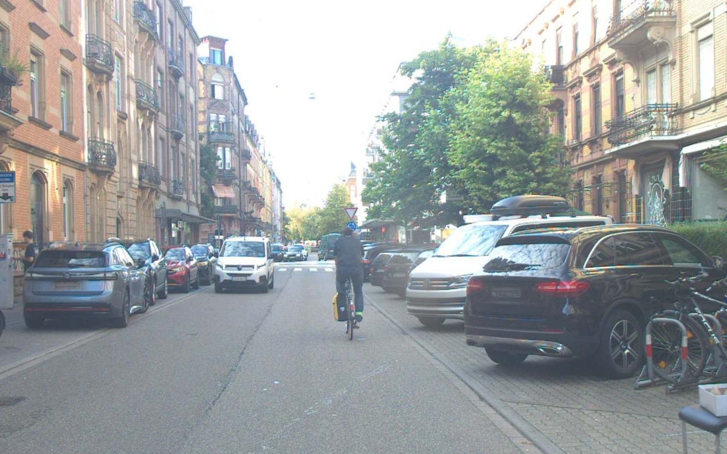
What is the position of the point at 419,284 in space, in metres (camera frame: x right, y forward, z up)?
(1.04, 14.82, -1.02)

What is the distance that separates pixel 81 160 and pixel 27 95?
5.47m

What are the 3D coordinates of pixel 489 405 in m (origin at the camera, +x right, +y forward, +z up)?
(1.22, 7.74, -1.65)

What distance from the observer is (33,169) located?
74.2 ft

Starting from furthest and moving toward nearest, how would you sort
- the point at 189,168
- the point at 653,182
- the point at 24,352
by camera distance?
the point at 189,168
the point at 653,182
the point at 24,352

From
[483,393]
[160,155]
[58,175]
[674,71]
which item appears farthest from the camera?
[160,155]

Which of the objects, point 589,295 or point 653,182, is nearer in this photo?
point 589,295

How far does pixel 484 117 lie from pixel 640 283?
24.0m

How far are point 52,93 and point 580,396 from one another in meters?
21.1

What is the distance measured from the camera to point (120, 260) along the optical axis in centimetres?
1399

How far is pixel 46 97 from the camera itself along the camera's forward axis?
78.5 feet

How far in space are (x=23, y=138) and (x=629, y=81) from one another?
2136 centimetres

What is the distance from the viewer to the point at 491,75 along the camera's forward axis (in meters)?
32.2

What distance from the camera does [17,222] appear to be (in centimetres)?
2124

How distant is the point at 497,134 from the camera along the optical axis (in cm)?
3249

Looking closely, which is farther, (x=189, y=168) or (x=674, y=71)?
(x=189, y=168)

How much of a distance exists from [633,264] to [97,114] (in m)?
25.2

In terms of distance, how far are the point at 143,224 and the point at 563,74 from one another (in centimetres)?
2111

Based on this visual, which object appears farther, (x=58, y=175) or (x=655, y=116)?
(x=655, y=116)

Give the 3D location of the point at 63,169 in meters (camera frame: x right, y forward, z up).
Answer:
(-9.72, 25.42, 1.78)

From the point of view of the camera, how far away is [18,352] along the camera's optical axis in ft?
36.5

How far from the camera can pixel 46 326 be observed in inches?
534

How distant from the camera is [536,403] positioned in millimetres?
7755
